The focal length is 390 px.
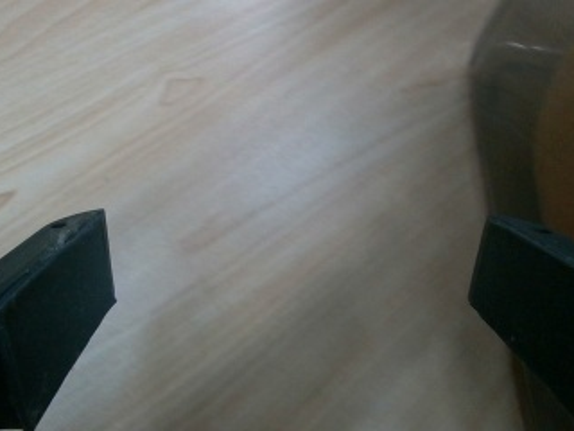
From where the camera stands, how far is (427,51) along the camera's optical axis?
0.187 m

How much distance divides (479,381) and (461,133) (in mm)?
97

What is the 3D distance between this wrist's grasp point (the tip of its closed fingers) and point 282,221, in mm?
27

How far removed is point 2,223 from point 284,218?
0.318ft

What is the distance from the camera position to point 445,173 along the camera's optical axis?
160mm

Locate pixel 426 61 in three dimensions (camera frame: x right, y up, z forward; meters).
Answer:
(0.063, 0.070, 0.184)

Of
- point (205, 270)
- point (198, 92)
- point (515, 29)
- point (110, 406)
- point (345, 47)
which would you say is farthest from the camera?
point (515, 29)

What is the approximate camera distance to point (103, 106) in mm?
148

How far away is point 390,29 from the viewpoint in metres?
0.189

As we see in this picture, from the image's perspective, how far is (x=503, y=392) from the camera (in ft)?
0.421

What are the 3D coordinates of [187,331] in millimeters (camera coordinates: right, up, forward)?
(-31, -36, 120)

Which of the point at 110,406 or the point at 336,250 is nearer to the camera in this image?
the point at 110,406

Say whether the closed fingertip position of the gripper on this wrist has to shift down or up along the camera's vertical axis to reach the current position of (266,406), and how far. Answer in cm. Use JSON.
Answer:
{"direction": "down", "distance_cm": 4.9}

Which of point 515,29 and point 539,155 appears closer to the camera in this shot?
point 539,155

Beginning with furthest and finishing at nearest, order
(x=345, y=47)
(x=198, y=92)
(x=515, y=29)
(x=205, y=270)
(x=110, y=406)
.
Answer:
(x=515, y=29), (x=345, y=47), (x=198, y=92), (x=205, y=270), (x=110, y=406)

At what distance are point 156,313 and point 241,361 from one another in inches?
1.20

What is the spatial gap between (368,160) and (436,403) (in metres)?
0.087

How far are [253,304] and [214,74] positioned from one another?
3.84 inches

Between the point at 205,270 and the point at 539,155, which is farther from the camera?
the point at 539,155

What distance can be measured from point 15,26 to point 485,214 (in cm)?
20.9

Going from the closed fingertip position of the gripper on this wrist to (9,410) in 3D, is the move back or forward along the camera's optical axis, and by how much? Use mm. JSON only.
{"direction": "back", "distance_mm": 57}

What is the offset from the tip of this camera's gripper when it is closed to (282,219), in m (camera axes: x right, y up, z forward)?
(-0.002, 0.006, 0.026)

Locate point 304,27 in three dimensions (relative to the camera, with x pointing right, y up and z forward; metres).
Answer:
(0.008, 0.087, 0.182)

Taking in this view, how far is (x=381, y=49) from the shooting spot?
18.3 cm

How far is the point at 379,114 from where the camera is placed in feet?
0.547

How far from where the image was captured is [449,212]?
0.500 ft

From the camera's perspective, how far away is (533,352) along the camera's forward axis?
0.255 ft
